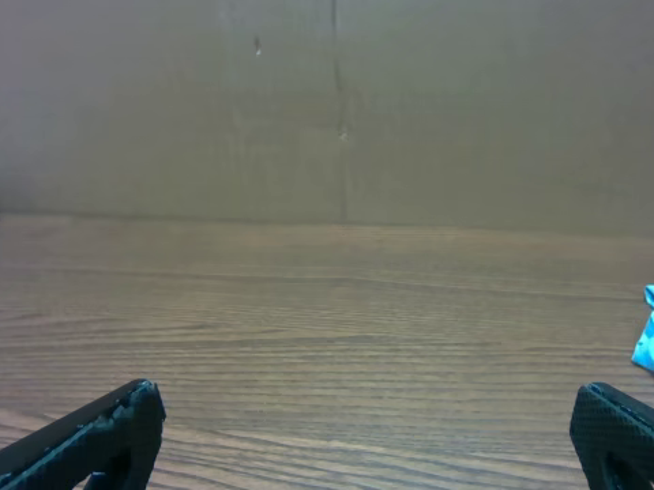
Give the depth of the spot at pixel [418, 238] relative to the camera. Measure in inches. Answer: I'd say 23.2 inches.
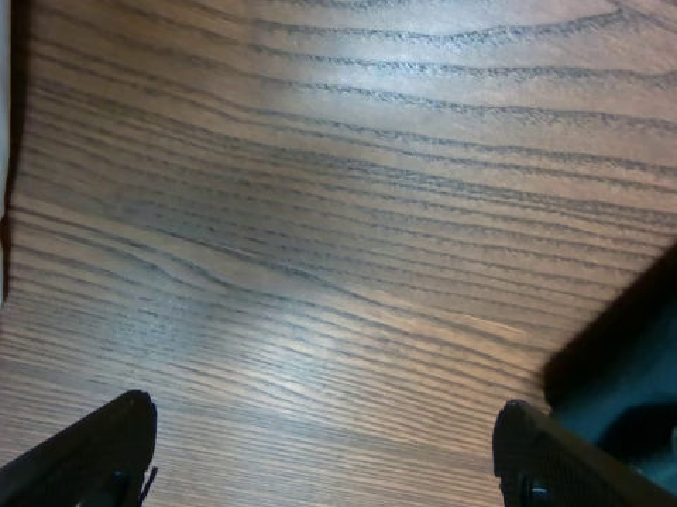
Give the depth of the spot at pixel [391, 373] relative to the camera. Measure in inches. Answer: I'd say 7.9 inches.
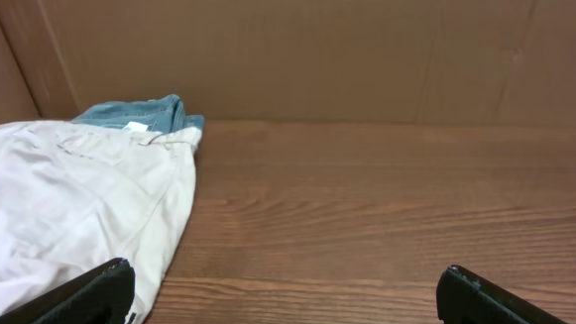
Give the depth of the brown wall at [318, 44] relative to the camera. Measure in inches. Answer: I'd say 22.1 inches.
